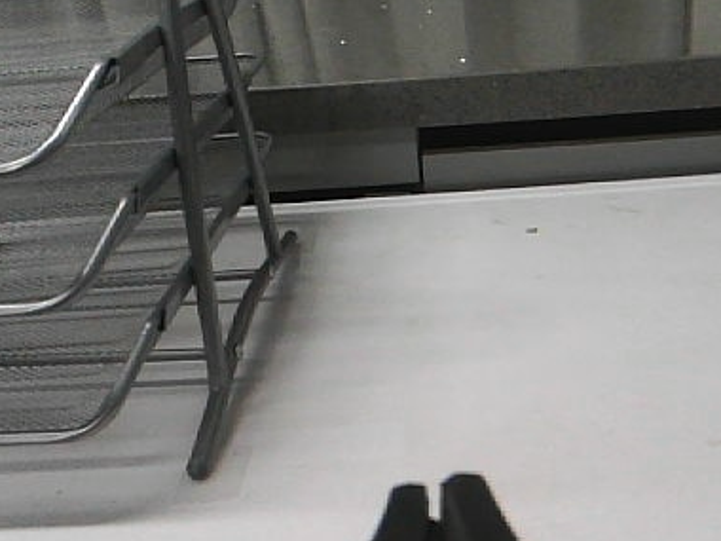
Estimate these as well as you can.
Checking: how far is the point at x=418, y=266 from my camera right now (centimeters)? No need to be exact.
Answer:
Approximately 63 centimeters.
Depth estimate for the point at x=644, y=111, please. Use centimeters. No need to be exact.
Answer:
Approximately 71 centimeters.
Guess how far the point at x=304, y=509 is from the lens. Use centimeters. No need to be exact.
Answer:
It's roughly 42 centimeters from the lens.
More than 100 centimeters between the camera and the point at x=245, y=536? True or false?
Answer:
false
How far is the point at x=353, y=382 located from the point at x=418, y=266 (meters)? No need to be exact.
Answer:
Somewhere around 0.14 meters.
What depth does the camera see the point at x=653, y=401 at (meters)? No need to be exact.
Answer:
0.46 meters.
